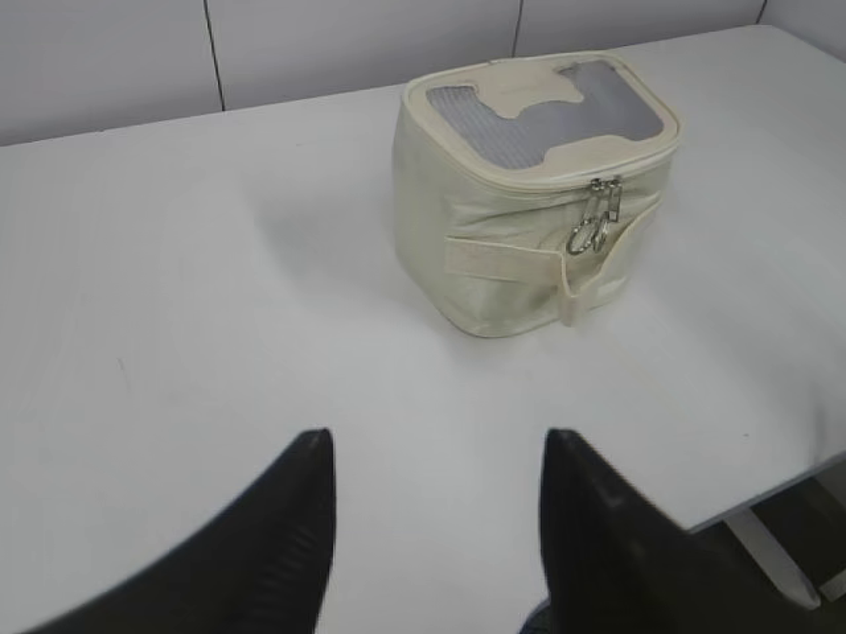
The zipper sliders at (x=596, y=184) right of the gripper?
yes
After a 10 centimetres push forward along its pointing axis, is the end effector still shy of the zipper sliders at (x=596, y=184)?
yes
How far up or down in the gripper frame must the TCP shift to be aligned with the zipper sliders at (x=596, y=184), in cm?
0.8 centimetres up
